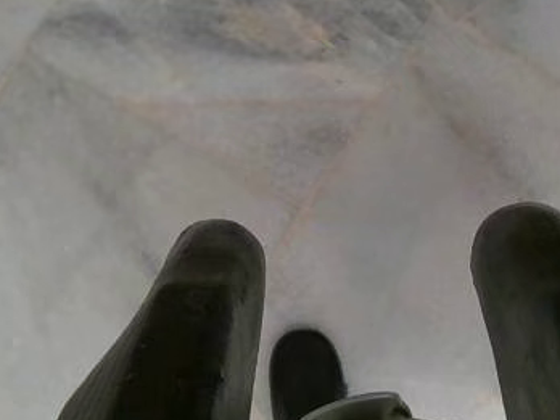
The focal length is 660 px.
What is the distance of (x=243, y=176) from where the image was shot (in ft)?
2.11

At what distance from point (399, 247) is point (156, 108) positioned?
0.28m

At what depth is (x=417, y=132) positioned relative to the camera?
0.65m

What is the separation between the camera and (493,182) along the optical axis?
0.64 metres

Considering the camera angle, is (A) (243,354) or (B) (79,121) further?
(B) (79,121)

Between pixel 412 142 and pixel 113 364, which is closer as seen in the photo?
pixel 113 364

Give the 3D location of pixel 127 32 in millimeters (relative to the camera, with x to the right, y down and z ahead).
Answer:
(-149, -174, 659)

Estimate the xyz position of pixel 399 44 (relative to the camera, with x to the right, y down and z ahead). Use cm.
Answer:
(12.2, -16.7, 65.3)

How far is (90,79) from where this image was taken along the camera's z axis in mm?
656

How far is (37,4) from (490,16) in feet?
1.49

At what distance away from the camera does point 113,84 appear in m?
0.66

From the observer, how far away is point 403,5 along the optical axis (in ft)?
2.15

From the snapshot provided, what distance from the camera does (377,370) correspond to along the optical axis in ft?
2.06

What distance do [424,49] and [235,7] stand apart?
0.636 ft

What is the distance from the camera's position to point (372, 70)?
25.65 inches

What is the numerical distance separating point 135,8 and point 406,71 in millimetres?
277
